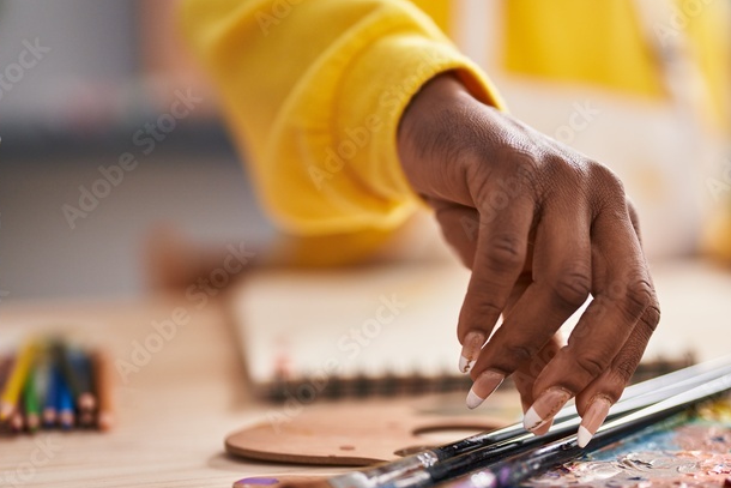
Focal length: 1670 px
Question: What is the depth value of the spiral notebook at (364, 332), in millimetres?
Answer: 1002 millimetres

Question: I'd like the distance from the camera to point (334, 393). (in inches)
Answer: 35 inches

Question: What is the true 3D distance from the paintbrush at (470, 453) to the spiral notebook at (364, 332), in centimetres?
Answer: 31 centimetres

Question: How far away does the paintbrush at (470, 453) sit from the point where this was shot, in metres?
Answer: 0.71 metres

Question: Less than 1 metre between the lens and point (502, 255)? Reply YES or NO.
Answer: YES

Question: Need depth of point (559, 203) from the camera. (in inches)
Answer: 28 inches

